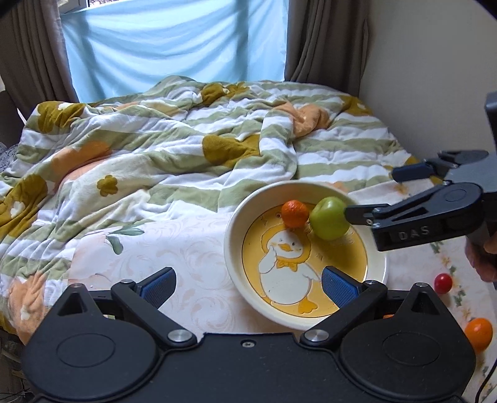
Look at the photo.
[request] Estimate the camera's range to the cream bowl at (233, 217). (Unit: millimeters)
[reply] 265mm
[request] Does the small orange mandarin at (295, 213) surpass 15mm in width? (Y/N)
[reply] Y
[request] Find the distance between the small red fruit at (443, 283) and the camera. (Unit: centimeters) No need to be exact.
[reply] 22cm
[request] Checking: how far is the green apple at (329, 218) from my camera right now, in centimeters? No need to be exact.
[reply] 26cm
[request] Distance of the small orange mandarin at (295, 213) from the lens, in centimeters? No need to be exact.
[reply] 27cm
